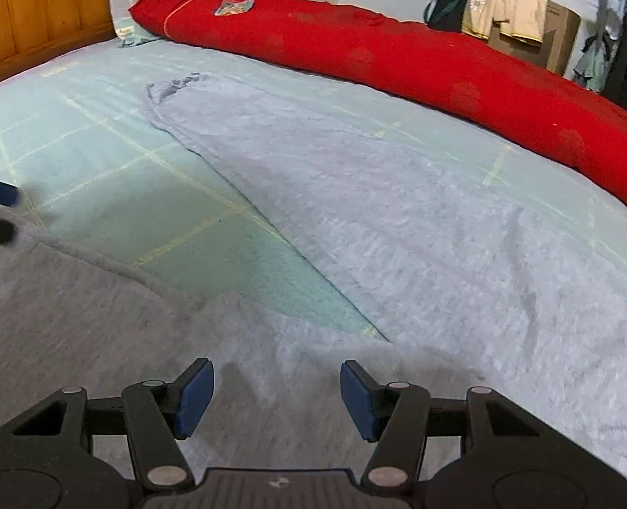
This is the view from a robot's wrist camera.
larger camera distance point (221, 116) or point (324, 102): point (324, 102)
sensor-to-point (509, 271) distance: 29 cm
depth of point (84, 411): 7 cm
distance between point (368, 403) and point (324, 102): 54 cm
